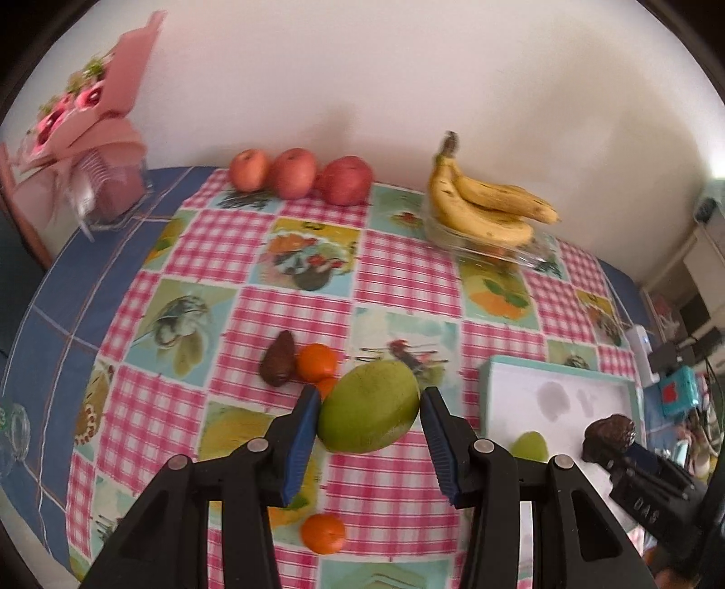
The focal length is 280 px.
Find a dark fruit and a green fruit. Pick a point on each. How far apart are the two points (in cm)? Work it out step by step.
Dark fruit: at (277, 363), depth: about 22.1 cm
Green fruit: at (371, 407), depth: about 9.6 cm
Offset across the image: about 7.5 cm
Depth offset = 22.1 - 9.6 = 12.5 cm
Total distance = sqrt(offset across the image^2 + depth offset^2) = sqrt(7.5^2 + 12.5^2) = 14.6 cm
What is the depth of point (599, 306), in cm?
36.9
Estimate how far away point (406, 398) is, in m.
0.103
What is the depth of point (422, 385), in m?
0.258
